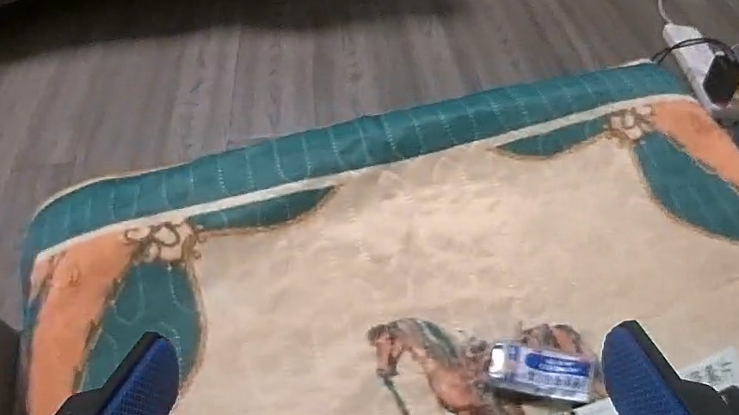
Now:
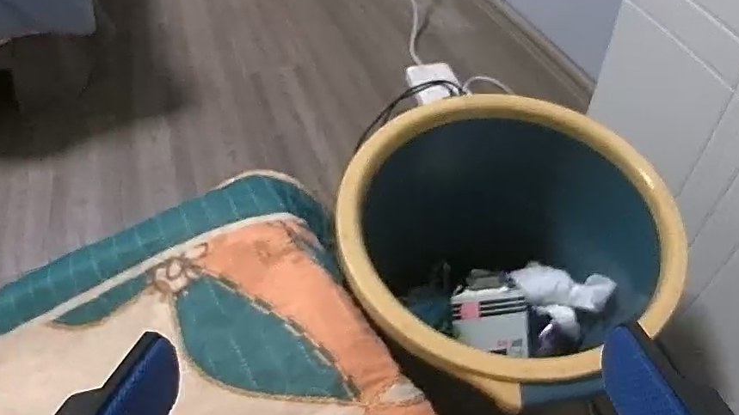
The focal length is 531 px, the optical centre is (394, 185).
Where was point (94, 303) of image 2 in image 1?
[546, 137]
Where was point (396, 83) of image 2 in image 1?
[653, 36]
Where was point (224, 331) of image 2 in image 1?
[683, 181]
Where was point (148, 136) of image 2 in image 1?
[421, 31]
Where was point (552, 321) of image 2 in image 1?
out of view
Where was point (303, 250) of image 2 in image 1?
[720, 129]
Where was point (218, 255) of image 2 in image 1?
[663, 117]
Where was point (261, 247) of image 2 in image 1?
[694, 119]
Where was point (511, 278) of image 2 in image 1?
out of view
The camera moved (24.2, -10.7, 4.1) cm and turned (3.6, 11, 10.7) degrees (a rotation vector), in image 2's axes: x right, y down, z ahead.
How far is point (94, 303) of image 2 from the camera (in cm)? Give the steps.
Match in image 1: (546, 137)
Lens distortion: too large to triangulate
Estimated depth ≈ 32.4 cm
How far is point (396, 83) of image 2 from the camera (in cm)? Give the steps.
Match in image 1: (653, 36)
Lens distortion: too large to triangulate
Estimated depth ≈ 90.1 cm
